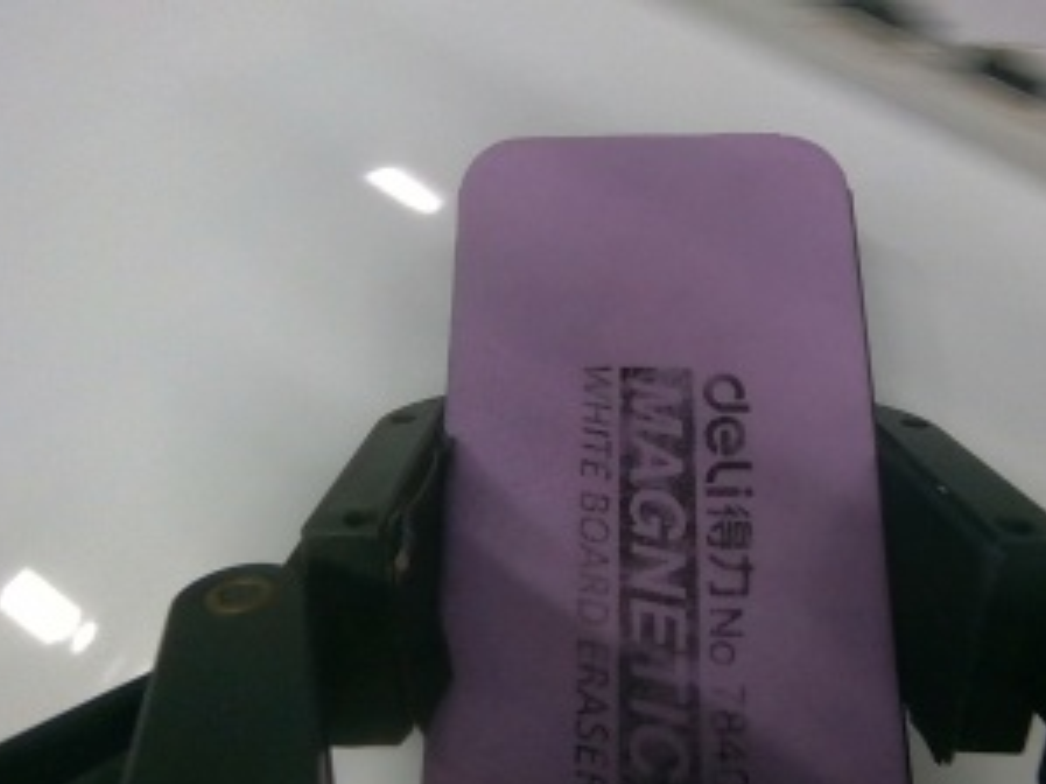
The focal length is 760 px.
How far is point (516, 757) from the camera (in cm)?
7.3
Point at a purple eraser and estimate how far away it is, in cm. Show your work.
Pixel: (669, 708)
Edge pixels: (449, 488), (876, 488)
Apparent size = 876 − 449 = 427 px
Actual size ≈ 4.5 cm
Distance from the camera = focal length × actual size / apparent size = 760 × 4.5 / 427 = 8.0 cm
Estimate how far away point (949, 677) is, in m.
0.07
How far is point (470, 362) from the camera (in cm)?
8.5
